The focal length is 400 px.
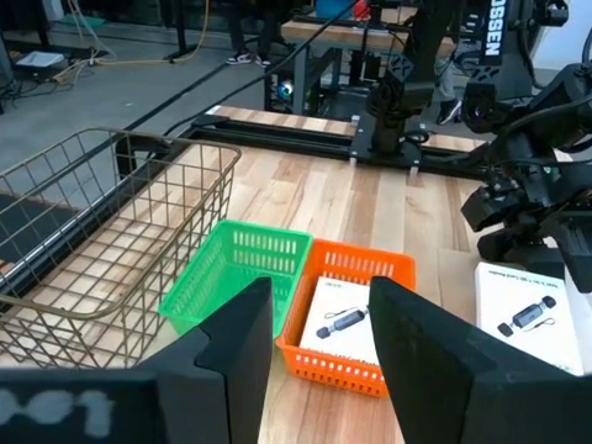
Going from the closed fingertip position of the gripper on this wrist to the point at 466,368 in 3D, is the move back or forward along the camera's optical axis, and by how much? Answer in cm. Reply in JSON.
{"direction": "back", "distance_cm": 4.8}

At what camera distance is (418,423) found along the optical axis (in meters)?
0.078

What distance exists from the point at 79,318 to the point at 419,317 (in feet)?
0.819

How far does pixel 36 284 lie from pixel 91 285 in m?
0.061

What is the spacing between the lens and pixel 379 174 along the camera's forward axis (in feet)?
2.377

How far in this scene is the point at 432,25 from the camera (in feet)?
1.837

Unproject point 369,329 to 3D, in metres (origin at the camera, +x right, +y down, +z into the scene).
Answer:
(0.069, 0.101, 0.375)

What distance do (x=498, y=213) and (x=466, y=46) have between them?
222mm

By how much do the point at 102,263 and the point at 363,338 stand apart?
0.323 m

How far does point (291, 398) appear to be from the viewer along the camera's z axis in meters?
0.354

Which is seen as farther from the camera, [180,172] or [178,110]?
[178,110]

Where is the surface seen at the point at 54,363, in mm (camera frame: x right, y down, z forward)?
(-225, 132, 364)

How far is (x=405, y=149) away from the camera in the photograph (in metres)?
0.738

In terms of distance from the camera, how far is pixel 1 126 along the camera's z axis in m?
2.909

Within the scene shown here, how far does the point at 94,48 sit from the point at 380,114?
497.1 centimetres

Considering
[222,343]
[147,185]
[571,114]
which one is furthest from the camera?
[147,185]

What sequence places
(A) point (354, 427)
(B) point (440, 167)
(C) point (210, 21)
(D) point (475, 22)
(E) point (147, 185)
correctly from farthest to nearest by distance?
(C) point (210, 21) > (B) point (440, 167) > (E) point (147, 185) > (D) point (475, 22) > (A) point (354, 427)

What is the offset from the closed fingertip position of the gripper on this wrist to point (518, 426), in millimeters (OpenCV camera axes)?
(20, 5, -60)

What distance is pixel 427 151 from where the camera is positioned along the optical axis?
2.534ft

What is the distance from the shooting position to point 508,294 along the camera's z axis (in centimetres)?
40.4

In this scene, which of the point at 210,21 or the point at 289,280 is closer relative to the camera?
the point at 289,280

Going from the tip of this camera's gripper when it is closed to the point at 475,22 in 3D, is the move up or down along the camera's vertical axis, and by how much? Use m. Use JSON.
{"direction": "up", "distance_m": 0.268}

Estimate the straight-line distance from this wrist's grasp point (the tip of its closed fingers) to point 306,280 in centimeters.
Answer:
31.5

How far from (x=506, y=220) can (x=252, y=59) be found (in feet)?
15.410

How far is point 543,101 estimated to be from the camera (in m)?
0.452

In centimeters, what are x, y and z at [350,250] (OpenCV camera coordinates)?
(6.1, 3.2, 44.4)
